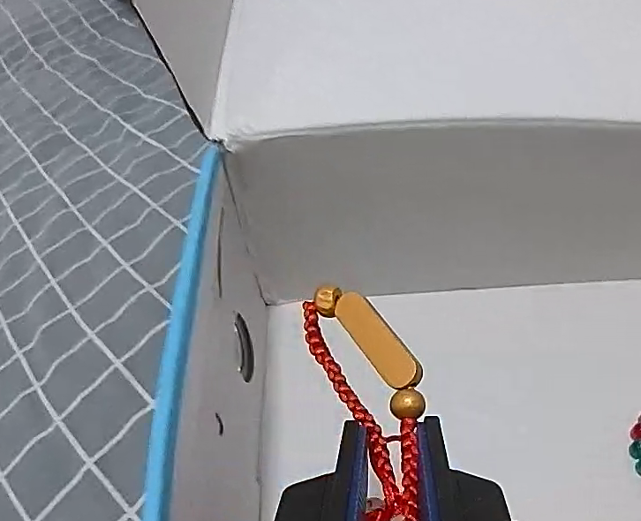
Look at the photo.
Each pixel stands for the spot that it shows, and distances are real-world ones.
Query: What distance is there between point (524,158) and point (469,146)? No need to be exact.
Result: approx. 3 cm
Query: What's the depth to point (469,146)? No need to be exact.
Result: approx. 24 cm
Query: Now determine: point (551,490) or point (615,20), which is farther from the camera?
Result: point (615,20)
